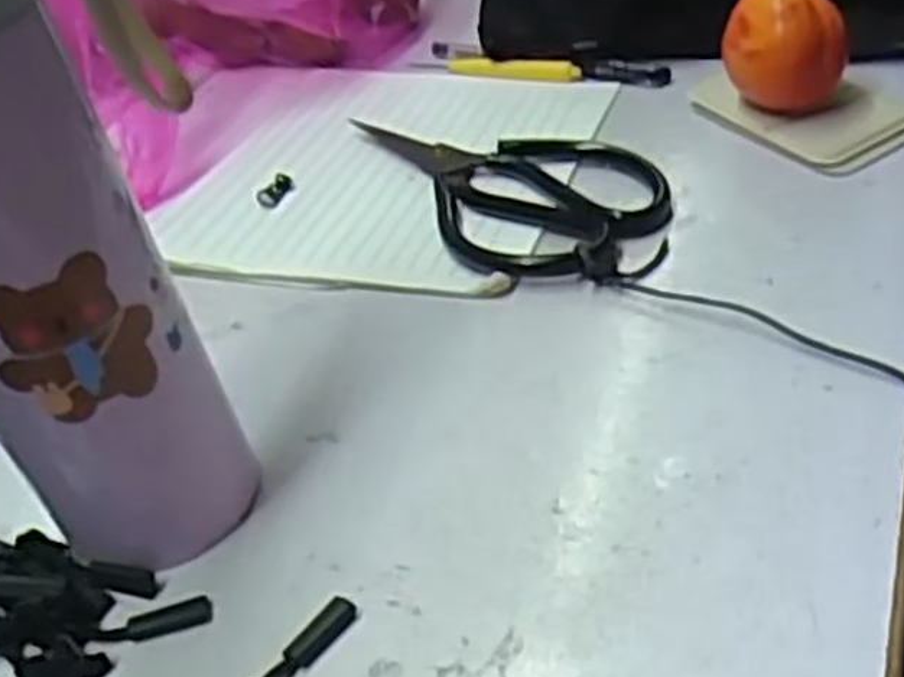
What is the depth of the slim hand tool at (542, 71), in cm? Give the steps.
Edge pixels: (416, 65), (671, 76)
Physical span across the view ≈ 13.9 cm
Apparent span = √((671 − 416)² + (76 − 65)²) = 255 px
Focal length ≈ 1060 px
Depth = focal length × physical span ÷ apparent span = 1060 × 13.9 ÷ 255 = 57.8 cm
